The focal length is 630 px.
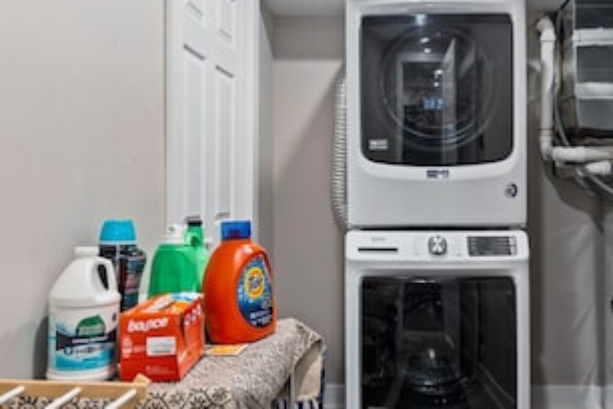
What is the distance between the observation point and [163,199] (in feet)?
5.86

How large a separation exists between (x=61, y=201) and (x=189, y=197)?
0.76 m

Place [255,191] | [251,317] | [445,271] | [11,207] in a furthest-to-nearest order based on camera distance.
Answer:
[255,191] > [445,271] > [251,317] > [11,207]

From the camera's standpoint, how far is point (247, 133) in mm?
2702

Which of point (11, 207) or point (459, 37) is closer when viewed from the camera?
point (11, 207)

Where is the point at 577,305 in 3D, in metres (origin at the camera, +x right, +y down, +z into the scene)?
(1.36, 0.51, 3.01)

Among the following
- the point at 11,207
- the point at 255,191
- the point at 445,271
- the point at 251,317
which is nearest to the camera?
the point at 11,207

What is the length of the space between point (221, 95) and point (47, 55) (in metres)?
1.18

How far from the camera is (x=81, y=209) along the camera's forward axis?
4.46 ft

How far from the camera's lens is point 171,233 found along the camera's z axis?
1532 mm

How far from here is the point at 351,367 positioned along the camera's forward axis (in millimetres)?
2341

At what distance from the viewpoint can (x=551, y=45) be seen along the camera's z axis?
9.24 feet

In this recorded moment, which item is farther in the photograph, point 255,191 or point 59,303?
point 255,191

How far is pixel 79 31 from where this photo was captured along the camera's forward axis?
1339mm

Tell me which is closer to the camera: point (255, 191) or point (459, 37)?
point (459, 37)

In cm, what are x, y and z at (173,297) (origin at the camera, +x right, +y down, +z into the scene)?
(-25, 18, 130)

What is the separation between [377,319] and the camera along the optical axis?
2.33 metres

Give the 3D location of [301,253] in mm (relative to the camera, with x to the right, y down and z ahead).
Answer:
(-11, 244, 3208)

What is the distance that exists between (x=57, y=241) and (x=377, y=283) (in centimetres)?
129

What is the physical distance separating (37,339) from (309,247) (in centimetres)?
204

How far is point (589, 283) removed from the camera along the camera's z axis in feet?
9.83

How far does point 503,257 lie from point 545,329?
105 centimetres

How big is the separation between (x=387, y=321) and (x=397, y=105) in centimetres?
81
